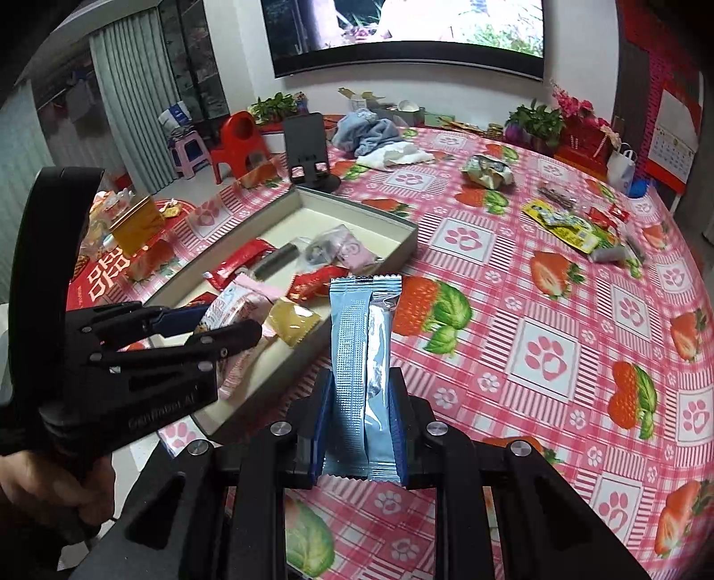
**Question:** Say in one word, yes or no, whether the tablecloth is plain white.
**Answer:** No

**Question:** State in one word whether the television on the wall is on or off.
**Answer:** On

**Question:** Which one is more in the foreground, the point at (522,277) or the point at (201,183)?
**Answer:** point at (522,277)

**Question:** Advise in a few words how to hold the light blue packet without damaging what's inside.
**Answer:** Grip it gently, without squeezing

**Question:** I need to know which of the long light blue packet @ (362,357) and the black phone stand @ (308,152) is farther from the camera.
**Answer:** black phone stand

